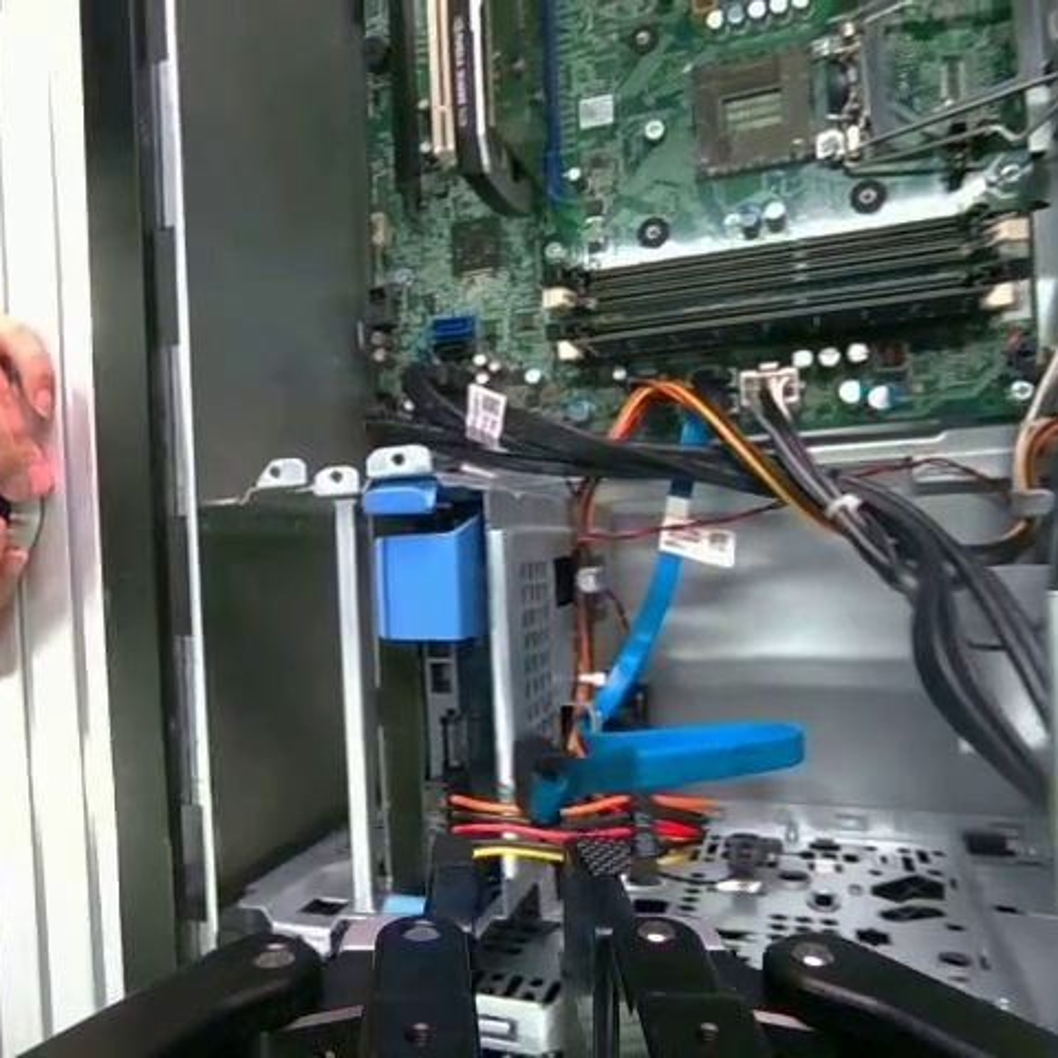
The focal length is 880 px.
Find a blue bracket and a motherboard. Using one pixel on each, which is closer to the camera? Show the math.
Blue bracket: pixel (660, 759), depth: about 21.9 cm
Motherboard: pixel (724, 197), depth: about 32.4 cm
Depths: 21.9 < 32.4
Closer: blue bracket
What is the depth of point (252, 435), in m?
0.267
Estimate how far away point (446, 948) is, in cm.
10.9
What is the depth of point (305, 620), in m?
0.320
